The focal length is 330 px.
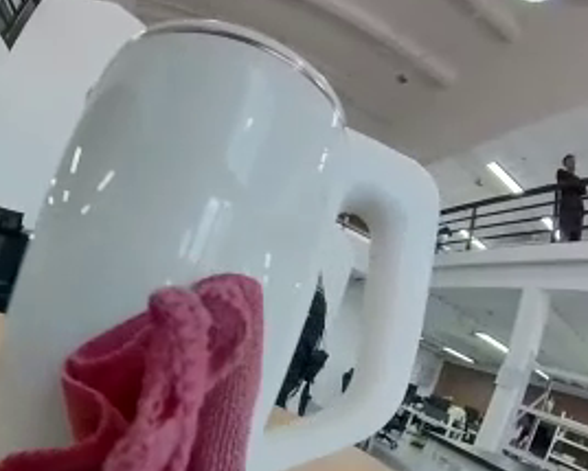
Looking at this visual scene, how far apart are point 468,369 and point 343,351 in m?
2.775

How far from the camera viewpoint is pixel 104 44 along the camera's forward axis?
254.3cm

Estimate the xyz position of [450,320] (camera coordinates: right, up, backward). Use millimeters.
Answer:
(2690, -1303, -5551)

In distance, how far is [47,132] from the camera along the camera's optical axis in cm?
223.2

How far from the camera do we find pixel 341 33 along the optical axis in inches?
186.27

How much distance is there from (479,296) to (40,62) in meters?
5.349

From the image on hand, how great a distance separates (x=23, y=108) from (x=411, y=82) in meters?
5.081

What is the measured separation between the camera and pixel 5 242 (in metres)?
1.593

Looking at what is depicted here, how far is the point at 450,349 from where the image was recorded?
6.090 meters

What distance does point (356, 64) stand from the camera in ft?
16.937

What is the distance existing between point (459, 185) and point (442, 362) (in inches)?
130.09

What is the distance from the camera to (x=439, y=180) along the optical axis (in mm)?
5994

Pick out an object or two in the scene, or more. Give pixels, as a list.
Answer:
- white kettle [170, 242]
- pink cloth [161, 463]

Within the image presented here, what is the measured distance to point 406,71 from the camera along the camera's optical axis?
506.1cm

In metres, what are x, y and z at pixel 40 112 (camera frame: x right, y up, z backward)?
(-1.947, 1.148, -2.232)
